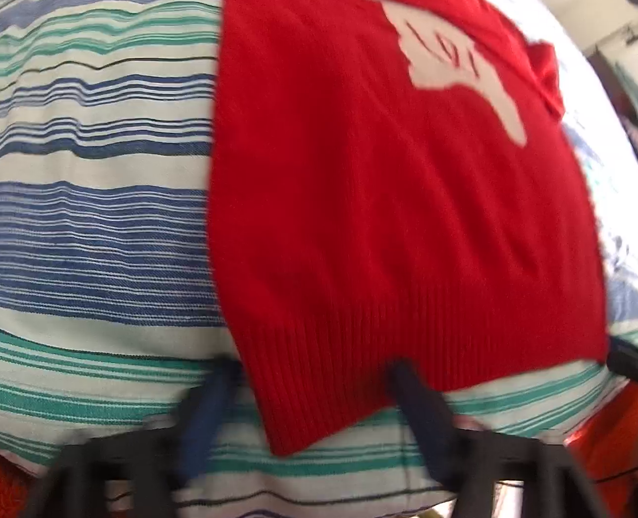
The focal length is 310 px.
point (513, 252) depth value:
134 millimeters
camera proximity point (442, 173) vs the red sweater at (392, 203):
the red sweater at (392, 203)
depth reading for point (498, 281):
118 millimeters
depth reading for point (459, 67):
165 millimeters
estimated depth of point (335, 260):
98 millimeters
